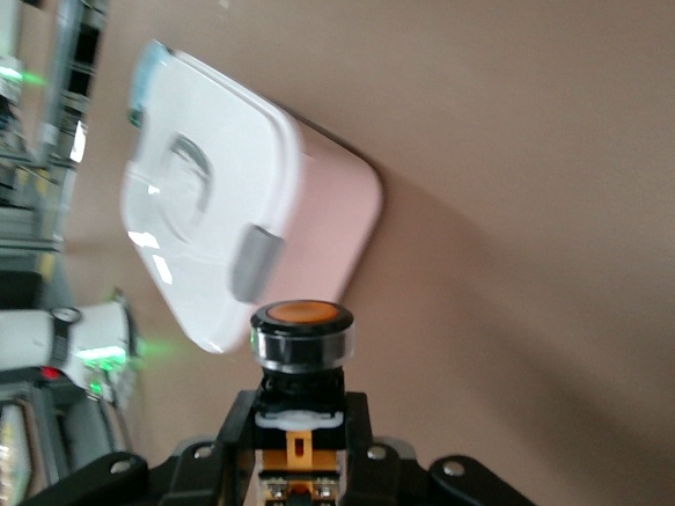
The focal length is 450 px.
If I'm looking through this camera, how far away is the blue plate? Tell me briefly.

I don't see a blue plate.

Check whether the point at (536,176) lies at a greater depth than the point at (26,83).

No.

